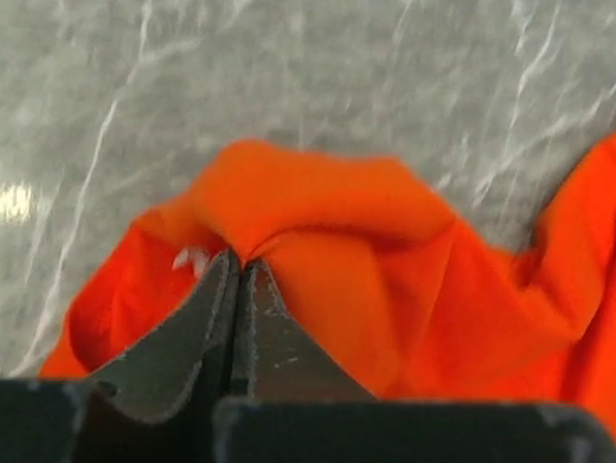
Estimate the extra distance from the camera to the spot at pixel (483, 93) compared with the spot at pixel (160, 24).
6 cm
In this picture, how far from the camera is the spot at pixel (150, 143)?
28 cm
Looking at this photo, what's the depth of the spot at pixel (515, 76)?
35 cm
